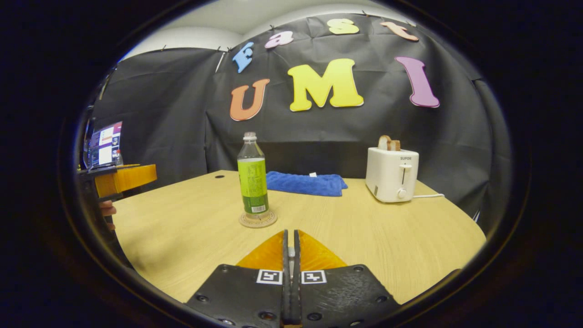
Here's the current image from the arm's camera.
- Answer this for the image: the point at column 361, row 172 closer to the camera than the point at column 276, row 160?
- yes
- What depth does the camera see the point at column 340, row 228 at (cm)? No need to be exact.
- 28 centimetres
- Length of the straight line joining the point at column 276, row 160 and the point at column 342, row 112 (cm)? No need to be exact.
- 46 centimetres
- Need depth of the point at column 342, row 112 from the camera. (Unit: cm) No need to be exact.
- 60 centimetres
- What's the depth of the point at column 312, row 273 in this frame (cm)? No need to be exact.
- 7 centimetres
- How far off is the point at column 230, row 79 from whoever took this picture (cm)? No need to be exact.
- 91 centimetres
- Give the 3D distance separating the point at column 231, row 78 and the point at column 312, row 273. (Unit: cm) No need to be exact.
- 139 centimetres
